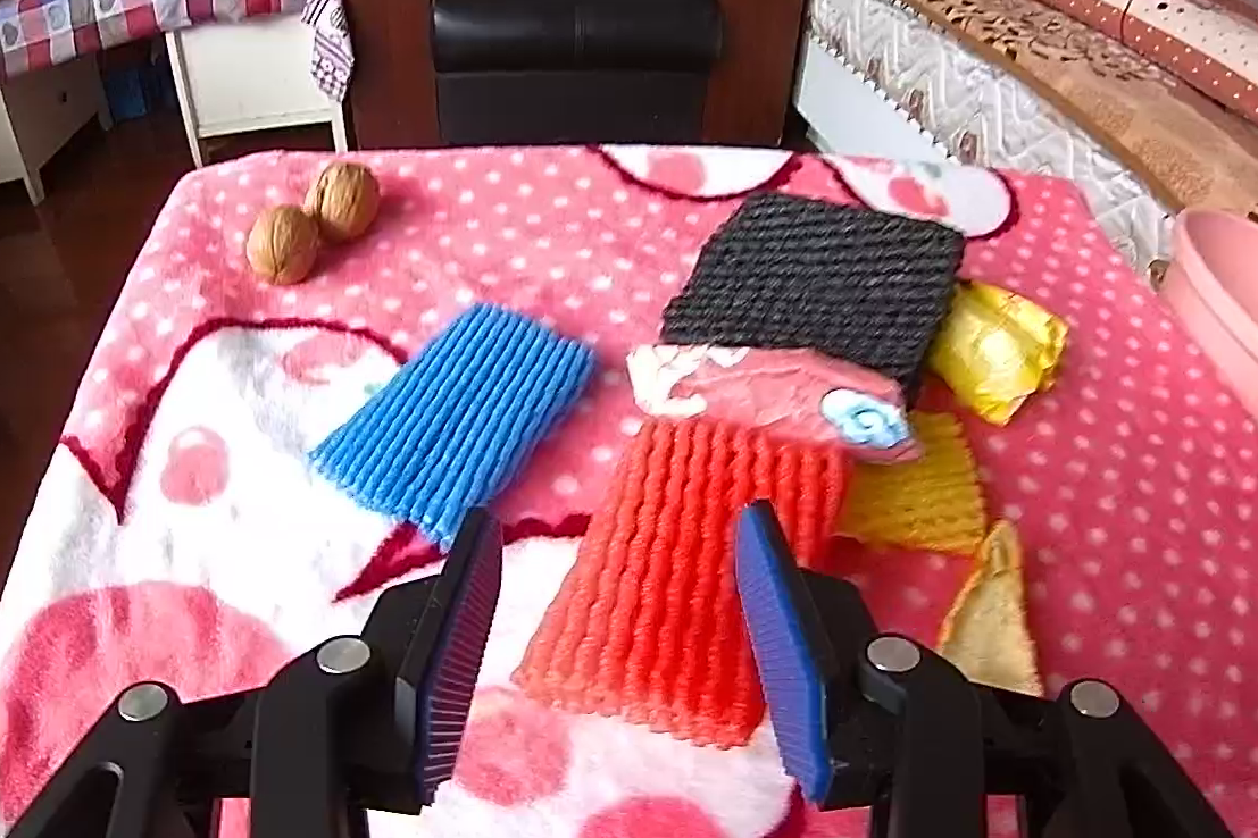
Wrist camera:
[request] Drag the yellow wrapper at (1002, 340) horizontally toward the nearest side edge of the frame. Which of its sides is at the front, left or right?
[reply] right
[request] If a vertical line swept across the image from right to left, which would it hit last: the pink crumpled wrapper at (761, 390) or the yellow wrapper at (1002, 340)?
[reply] the pink crumpled wrapper
